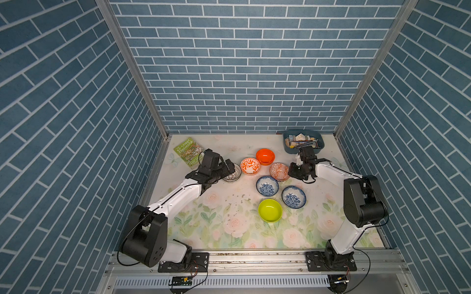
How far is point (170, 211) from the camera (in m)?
0.47
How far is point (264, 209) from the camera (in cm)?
88.7
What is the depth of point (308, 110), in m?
1.12
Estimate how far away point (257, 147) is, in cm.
116.4
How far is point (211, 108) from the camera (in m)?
1.11
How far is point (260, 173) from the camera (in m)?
1.03
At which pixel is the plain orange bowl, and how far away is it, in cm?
(265, 156), 108.0 cm
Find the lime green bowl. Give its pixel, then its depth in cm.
(270, 210), 89.3 cm
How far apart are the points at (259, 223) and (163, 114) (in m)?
0.87
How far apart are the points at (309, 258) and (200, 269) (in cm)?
44.6
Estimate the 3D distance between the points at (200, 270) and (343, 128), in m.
1.16
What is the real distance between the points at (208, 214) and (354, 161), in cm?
90.1
